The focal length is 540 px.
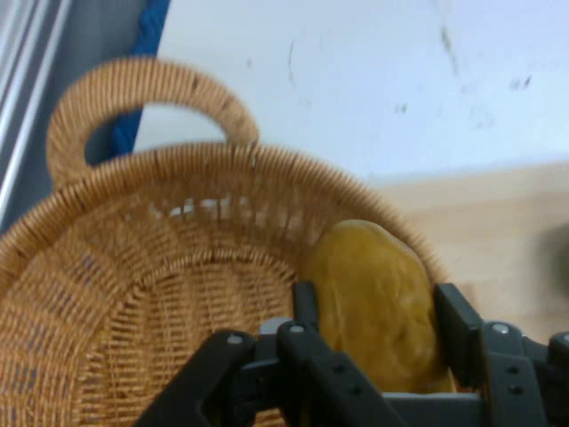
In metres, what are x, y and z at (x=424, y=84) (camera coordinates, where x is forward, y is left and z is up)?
(0.392, -0.101, 0.093)

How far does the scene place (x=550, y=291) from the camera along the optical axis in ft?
1.083

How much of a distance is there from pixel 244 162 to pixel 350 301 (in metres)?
0.145

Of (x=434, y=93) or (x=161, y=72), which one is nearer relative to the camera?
(x=161, y=72)

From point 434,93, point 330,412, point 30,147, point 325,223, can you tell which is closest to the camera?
point 330,412

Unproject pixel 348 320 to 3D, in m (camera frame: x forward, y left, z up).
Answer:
(0.164, -0.019, -0.033)

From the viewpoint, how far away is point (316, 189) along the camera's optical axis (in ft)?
0.967

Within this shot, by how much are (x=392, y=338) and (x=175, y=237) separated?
0.677 ft

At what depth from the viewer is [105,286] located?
0.333 m

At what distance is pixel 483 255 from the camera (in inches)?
13.37

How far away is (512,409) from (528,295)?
0.848ft

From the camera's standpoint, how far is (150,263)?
340mm

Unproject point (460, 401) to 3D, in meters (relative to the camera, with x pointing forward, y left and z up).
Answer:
(0.110, -0.036, -0.038)

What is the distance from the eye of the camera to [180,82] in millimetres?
268

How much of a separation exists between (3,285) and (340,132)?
233 mm

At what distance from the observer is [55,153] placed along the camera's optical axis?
27.7cm

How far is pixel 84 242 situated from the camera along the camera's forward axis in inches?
12.36

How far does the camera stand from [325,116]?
0.390 m

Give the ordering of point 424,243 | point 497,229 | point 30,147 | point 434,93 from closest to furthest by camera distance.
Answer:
point 424,243, point 497,229, point 434,93, point 30,147

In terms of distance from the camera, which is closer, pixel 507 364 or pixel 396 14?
pixel 507 364

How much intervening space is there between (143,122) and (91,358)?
17.0 cm

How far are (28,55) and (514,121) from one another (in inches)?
16.93

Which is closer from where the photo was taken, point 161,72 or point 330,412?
point 330,412
